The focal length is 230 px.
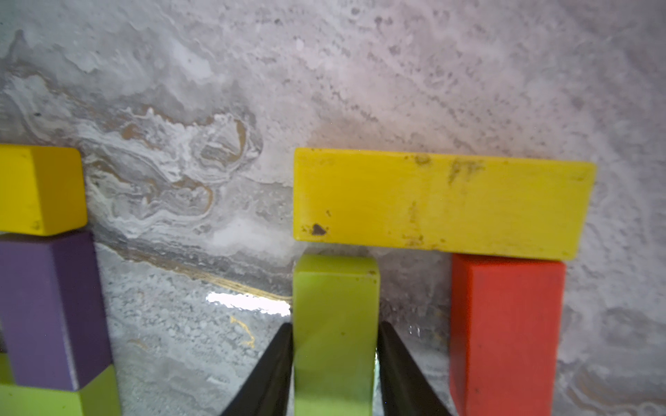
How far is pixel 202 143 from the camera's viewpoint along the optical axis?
89 mm

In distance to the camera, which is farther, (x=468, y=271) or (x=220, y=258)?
(x=220, y=258)

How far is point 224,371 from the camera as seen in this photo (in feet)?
0.350

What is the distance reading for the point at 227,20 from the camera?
0.266ft

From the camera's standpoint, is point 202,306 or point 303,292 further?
point 202,306

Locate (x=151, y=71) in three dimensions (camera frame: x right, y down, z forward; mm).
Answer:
(-67, -46, 86)

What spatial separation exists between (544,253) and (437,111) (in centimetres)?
5.4

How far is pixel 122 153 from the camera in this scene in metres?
0.092

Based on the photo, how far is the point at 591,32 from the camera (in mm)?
74

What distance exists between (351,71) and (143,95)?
78 millimetres

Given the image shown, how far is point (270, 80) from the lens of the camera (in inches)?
3.29

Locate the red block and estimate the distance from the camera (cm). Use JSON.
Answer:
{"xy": [504, 324], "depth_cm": 7.7}

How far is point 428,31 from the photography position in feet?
0.253

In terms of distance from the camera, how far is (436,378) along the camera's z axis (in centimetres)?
9.9

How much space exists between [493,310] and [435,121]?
6.2 centimetres

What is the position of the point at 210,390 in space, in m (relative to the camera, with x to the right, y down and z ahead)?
(-0.057, 0.082, 0.109)

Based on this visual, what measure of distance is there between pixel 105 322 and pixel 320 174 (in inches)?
4.70

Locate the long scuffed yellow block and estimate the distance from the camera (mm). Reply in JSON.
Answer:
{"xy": [440, 201], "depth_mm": 72}
